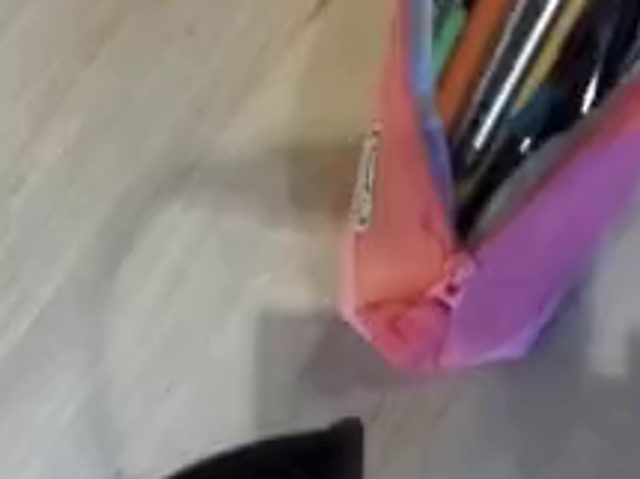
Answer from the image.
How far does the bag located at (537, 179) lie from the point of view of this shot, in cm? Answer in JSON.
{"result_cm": 34}
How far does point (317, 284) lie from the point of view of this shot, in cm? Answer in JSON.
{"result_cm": 43}
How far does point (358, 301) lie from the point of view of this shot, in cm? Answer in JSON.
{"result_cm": 40}
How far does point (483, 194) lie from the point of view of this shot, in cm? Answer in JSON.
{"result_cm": 37}
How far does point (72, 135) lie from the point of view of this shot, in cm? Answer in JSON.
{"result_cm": 44}
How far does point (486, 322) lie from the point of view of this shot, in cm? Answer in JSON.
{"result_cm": 37}
